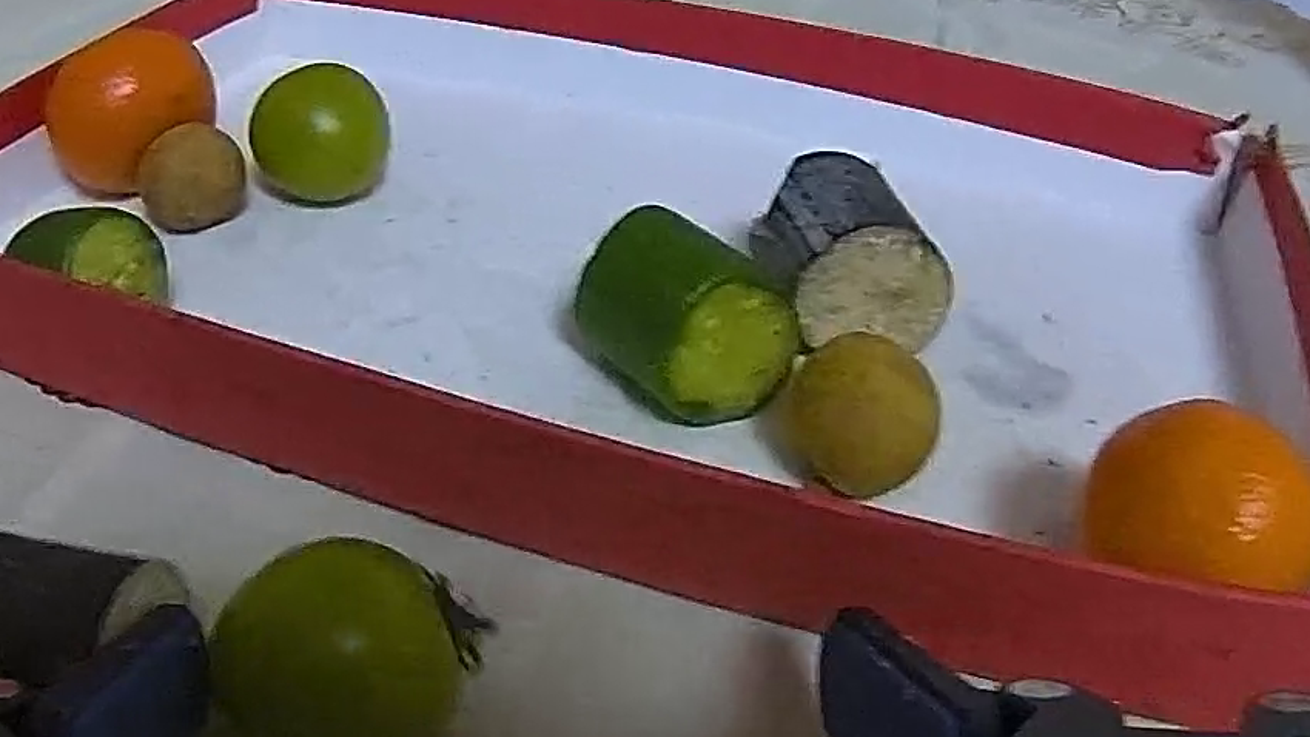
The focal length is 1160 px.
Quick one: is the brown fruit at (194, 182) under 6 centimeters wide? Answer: yep
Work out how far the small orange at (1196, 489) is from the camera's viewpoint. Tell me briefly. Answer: The camera is separated from the small orange at (1196, 489) by 15.4 centimeters.
